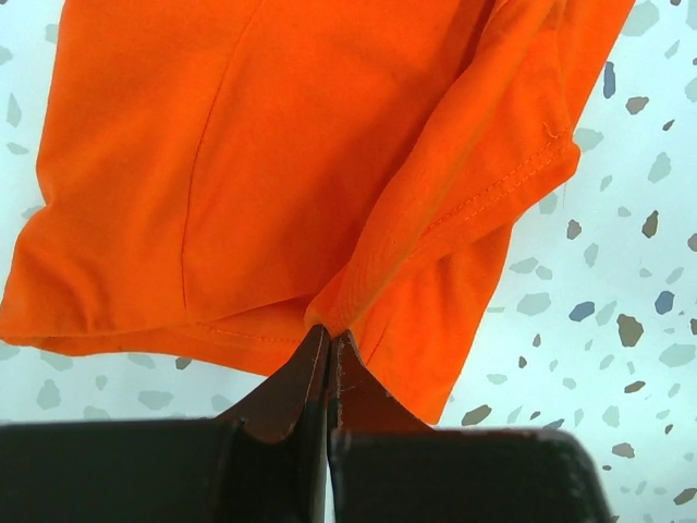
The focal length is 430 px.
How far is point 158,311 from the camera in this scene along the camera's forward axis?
0.696 ft

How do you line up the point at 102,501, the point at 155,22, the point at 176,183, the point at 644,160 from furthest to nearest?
the point at 644,160
the point at 176,183
the point at 155,22
the point at 102,501

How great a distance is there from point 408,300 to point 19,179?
7.70 inches

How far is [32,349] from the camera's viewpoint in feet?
0.76

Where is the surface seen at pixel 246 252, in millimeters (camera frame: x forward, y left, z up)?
(208, 53, 6)

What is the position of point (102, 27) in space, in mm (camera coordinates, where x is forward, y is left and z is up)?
(168, 101, 95)

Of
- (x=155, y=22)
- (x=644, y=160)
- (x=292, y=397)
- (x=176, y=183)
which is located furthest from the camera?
(x=644, y=160)

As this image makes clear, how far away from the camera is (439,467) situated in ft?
0.10

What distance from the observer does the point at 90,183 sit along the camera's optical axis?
189mm

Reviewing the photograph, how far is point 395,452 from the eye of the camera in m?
0.03

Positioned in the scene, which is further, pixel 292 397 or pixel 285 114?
pixel 285 114

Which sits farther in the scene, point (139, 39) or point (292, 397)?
point (139, 39)

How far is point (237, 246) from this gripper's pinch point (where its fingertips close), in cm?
8.3

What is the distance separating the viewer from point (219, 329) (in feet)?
0.71

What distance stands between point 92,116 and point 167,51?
0.141 feet

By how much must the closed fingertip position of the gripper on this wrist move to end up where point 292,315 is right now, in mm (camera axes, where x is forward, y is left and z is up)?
(77, 25, -2)

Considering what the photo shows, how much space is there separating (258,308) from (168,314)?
45 millimetres

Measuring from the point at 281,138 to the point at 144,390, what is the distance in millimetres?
167

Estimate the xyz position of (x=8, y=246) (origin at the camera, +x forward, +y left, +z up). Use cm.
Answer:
(20.8, 17.2, 0.9)

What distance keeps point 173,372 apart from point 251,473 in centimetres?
22.5

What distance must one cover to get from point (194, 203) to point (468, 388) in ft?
0.63

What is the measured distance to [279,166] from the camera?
196 mm

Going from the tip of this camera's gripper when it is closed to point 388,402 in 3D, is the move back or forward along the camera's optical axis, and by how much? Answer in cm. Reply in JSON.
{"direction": "back", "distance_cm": 6.5}

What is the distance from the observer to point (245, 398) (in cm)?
8.6

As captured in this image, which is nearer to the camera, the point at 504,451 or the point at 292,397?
the point at 504,451

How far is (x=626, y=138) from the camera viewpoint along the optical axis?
213 millimetres

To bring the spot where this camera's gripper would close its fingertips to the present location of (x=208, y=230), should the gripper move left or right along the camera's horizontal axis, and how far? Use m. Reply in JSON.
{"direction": "left", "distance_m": 0.063}
